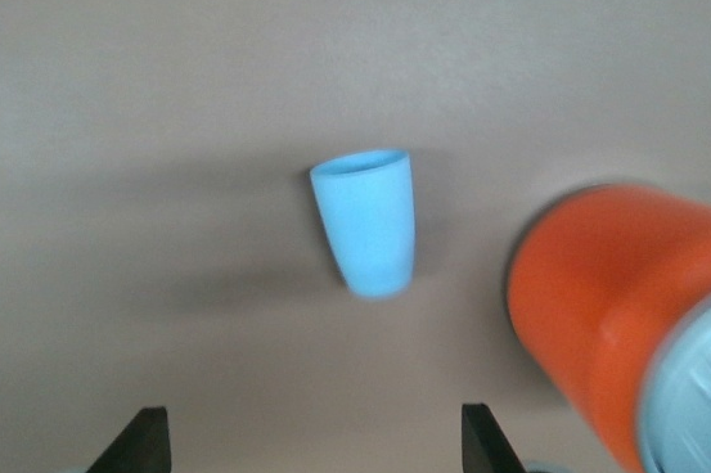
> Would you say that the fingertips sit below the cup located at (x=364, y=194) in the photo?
Yes.
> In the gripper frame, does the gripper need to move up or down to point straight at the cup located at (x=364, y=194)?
The gripper should go up.
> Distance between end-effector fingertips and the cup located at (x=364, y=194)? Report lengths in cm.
Something like 21.9 centimeters.
